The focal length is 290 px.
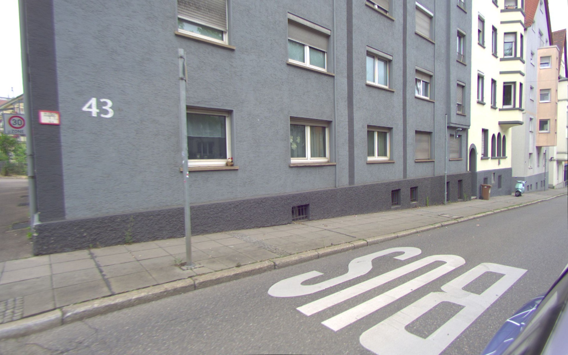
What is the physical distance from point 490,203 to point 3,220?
18.5 metres

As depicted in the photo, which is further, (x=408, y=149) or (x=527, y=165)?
(x=527, y=165)

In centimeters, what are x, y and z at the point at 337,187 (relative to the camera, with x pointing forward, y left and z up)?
(909, -177, -40)

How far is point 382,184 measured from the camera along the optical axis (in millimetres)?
10770

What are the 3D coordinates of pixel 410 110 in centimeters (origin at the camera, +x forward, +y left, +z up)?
(1222, -541, 256)

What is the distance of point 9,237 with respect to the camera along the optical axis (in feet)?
17.1

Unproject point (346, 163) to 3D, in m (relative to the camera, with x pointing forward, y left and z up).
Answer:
(9.49, -2.15, 0.34)

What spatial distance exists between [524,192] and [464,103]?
1373 cm

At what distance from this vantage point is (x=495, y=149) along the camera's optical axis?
20.6 metres

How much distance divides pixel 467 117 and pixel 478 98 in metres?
2.58

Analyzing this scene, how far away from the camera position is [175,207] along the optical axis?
19.2 ft

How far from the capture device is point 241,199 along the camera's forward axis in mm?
6878

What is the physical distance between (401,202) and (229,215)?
797 centimetres

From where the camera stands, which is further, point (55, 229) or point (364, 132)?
point (364, 132)

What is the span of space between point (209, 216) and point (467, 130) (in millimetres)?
15947

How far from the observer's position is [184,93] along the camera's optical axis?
162 inches

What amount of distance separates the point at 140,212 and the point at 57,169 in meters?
1.45

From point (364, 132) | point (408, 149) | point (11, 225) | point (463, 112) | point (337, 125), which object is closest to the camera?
point (11, 225)

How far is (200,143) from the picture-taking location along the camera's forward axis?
936 cm

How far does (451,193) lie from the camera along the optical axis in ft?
49.5

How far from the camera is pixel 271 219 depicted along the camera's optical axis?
7.44 meters

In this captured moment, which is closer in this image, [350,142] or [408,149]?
[350,142]

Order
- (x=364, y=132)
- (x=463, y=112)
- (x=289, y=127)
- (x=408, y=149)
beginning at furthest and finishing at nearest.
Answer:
(x=463, y=112) → (x=408, y=149) → (x=364, y=132) → (x=289, y=127)
